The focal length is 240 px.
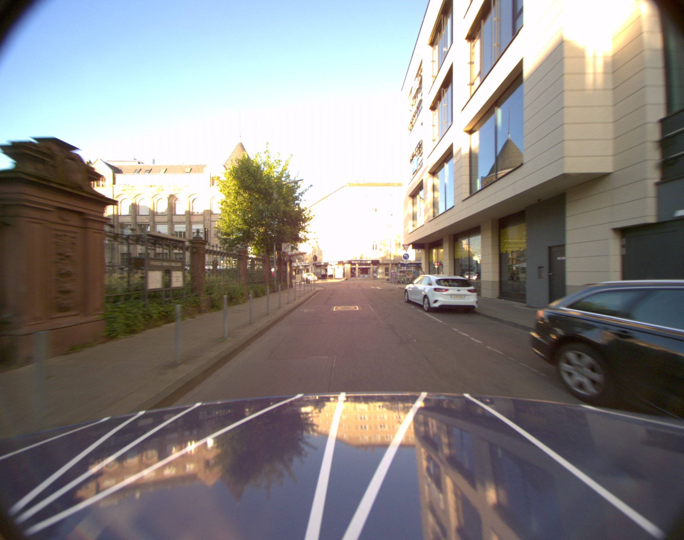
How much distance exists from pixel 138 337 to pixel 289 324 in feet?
12.3

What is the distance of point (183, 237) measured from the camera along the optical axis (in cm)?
5129

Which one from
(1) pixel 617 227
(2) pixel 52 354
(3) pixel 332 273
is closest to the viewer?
(2) pixel 52 354

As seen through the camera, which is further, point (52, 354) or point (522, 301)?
point (522, 301)

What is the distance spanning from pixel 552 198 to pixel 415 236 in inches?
454

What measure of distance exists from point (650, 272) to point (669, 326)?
4769 mm

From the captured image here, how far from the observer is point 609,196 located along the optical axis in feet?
20.3

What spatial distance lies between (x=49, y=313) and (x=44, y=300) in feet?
0.77

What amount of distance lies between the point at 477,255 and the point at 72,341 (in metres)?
15.4

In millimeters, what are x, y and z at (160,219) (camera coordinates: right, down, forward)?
(-34395, -10029, 45091)

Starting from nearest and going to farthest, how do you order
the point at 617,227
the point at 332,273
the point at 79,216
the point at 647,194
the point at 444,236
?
the point at 79,216 < the point at 647,194 < the point at 617,227 < the point at 444,236 < the point at 332,273

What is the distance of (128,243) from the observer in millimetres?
5427

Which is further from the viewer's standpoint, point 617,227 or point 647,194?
point 617,227

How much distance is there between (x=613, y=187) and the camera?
616 cm

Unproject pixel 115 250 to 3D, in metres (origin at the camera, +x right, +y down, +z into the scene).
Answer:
(-4.87, -0.48, 5.13)

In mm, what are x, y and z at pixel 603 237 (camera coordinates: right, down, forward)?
(6913, -936, 6375)

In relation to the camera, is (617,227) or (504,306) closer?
(617,227)

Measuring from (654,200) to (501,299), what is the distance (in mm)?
6595

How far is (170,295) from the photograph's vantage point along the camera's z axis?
6.59 metres

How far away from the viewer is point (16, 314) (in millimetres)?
3518

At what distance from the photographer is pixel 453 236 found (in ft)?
53.4

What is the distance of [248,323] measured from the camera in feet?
24.4

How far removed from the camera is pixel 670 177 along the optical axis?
5.30 metres
